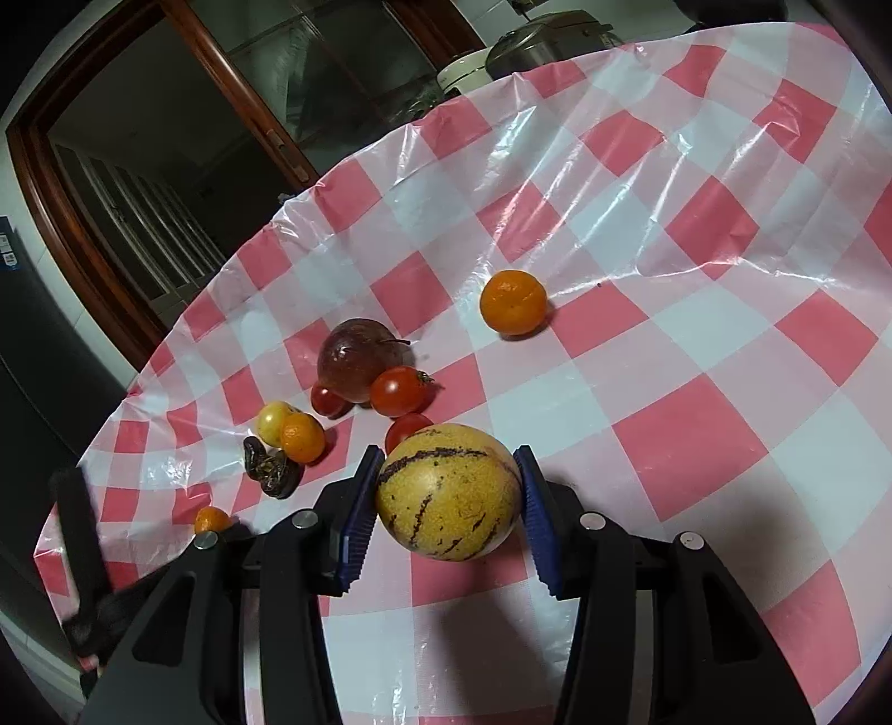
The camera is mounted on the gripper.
Query: Does the orange located at (512, 298) stretch wider than 5.9 cm? Write 1 for yes and 0 for no.
Result: 0
Query: I'd like the distance from the camera to the orange located at (512, 298). Use cm. Reply in plain English.
Result: About 21.7 cm.
